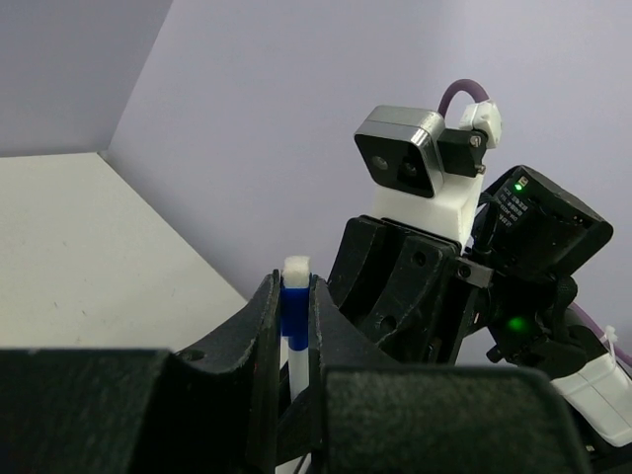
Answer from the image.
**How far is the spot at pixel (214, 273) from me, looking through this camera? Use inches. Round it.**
It's 30 in away.

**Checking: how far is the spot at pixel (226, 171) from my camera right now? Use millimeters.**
Looks like 755 mm.

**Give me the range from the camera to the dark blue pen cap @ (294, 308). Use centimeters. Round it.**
Roughly 14 cm from the viewpoint.

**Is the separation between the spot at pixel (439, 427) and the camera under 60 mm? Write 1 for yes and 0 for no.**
1

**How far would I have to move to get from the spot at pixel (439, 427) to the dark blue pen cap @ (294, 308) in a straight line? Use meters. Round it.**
Around 0.11 m.

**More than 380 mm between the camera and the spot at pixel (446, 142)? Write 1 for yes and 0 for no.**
0

